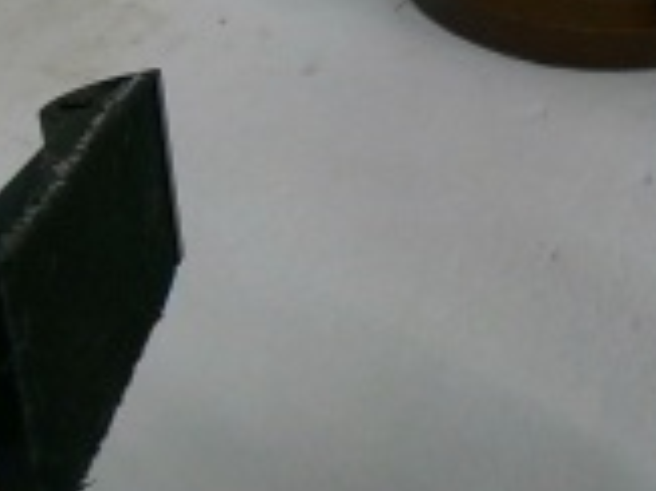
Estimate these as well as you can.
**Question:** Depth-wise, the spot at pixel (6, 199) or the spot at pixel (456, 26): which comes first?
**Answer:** The spot at pixel (6, 199)

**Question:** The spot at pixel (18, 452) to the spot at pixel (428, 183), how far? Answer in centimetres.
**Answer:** About 10.4 centimetres

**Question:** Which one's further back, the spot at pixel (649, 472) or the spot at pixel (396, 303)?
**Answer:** The spot at pixel (396, 303)

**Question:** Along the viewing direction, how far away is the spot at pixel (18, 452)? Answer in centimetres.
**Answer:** About 8.0 centimetres

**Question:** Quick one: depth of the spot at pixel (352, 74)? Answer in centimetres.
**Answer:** About 19.3 centimetres

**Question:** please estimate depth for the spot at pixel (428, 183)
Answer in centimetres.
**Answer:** About 16.8 centimetres

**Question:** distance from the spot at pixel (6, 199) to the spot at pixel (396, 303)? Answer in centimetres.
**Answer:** About 8.0 centimetres

